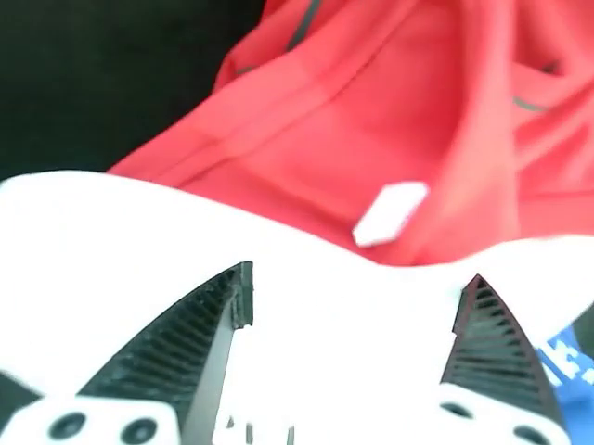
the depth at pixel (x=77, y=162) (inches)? About 7.9 in.
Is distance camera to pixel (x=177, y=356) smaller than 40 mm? No.
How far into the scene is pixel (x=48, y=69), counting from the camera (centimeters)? About 20.1 cm from the camera.
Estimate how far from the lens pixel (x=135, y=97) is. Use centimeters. 19.6 cm, roughly.
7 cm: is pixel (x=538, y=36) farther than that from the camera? Yes.
